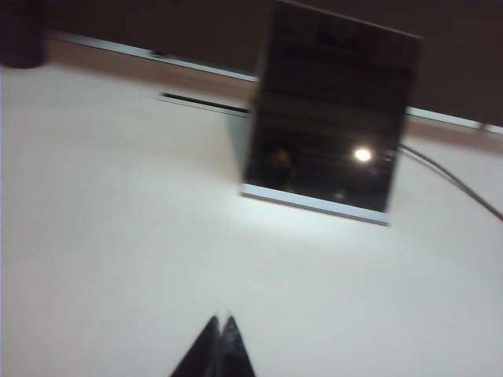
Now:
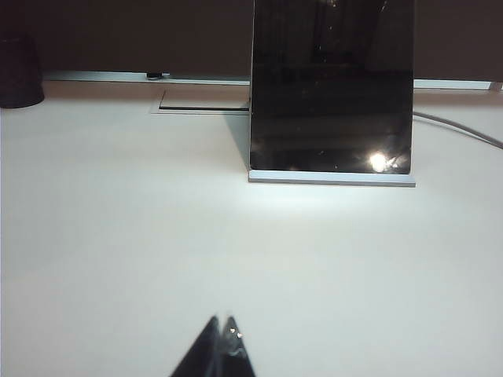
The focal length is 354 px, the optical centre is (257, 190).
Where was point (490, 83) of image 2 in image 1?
[478, 123]
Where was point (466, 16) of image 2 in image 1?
[470, 59]
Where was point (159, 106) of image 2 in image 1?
[162, 92]
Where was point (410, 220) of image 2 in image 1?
[380, 260]
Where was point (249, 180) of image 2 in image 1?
[243, 194]
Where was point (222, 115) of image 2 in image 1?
[223, 113]
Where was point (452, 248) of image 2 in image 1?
[411, 294]
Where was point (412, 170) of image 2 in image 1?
[389, 210]
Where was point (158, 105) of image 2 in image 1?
[161, 90]
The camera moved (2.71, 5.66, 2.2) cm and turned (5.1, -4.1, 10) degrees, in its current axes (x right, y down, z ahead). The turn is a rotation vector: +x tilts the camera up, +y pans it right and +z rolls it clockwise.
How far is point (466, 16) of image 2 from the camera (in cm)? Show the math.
In image 1: (470, 59)
Lens distortion: small
With the camera's turn undone = (470, 59) rotated by (-5.1, 4.1, -10) degrees = (474, 52)
Shift in y = 52 - 16 = 36 px
Pixels from centre = 52 - 190 = -138 px
Depth = (focal length * move down - pixels from centre * move ahead) / shift = (354 * 5.66 - (-138) * 2.2) / 36 = (2003.64 - (-303.6)) / 36 = 2307.24 / 36 = 64.1 cm
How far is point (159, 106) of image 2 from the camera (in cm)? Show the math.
In image 1: (162, 92)
Lens distortion: small
With the camera's turn undone = (162, 92) rotated by (-5.1, 4.1, -10) degrees = (178, 141)
Shift in y = 141 - 106 = 35 px
Pixels from centre = 141 - 190 = -49 px
Depth = (focal length * move down - pixels from centre * move ahead) / shift = (354 * 5.66 - (-49) * 2.2) / 35 = (2003.64 - (-107.8)) / 35 = 2111.44 / 35 = 60.3 cm
